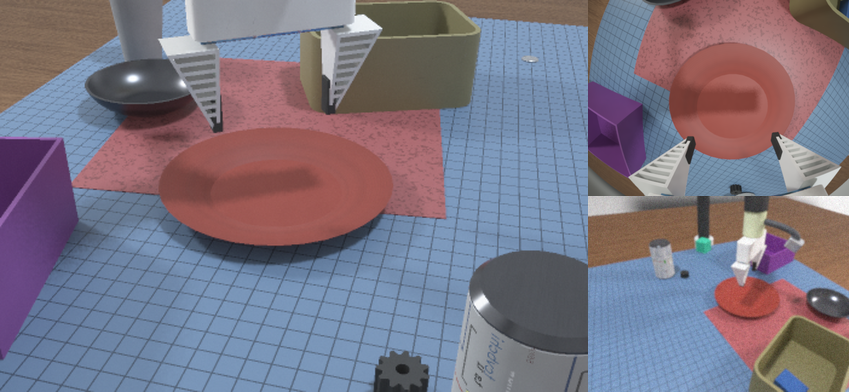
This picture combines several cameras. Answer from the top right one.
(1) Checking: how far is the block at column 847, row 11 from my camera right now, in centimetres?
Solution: Depth: 9.5cm.
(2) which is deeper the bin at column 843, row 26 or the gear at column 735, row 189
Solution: The gear.
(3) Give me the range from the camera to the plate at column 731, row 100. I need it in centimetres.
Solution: The depth is 19.0cm.
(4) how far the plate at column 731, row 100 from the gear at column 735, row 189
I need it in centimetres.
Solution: Straight line: 23.5cm.
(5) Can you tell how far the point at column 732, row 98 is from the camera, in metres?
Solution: About 0.189m.
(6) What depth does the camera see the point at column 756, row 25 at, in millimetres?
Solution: Maybe 152mm.
